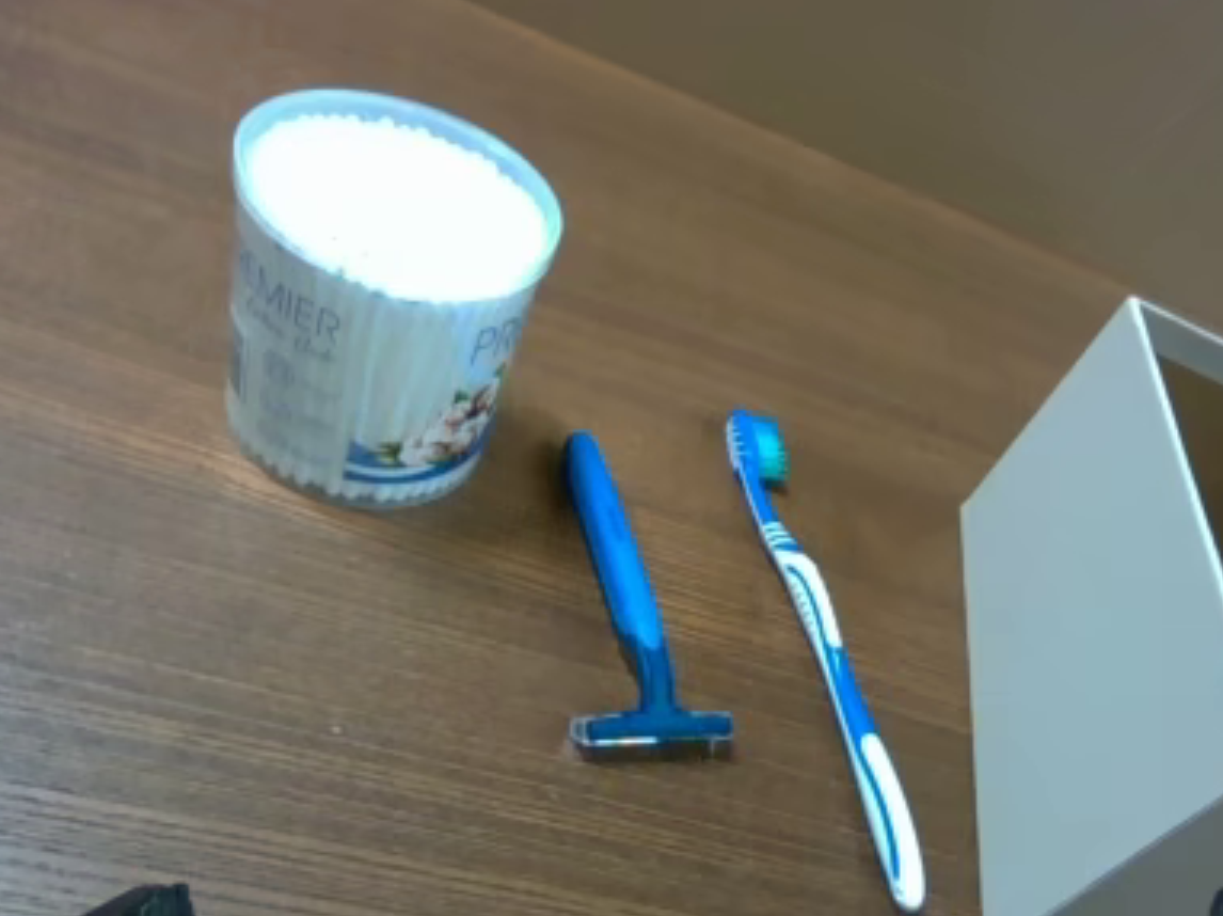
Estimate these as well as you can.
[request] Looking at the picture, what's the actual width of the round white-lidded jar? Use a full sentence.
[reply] The width of the round white-lidded jar is 7.2 cm.
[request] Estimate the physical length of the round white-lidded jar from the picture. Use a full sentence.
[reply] The estimated length of the round white-lidded jar is 10.7 cm.
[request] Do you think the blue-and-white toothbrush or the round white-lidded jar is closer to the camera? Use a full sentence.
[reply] Between the blue-and-white toothbrush and the round white-lidded jar, the one that comes first in depth is the round white-lidded jar.
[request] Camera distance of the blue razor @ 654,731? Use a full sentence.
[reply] The z-distance from the camera to the blue razor @ 654,731 is 26.8 cm.
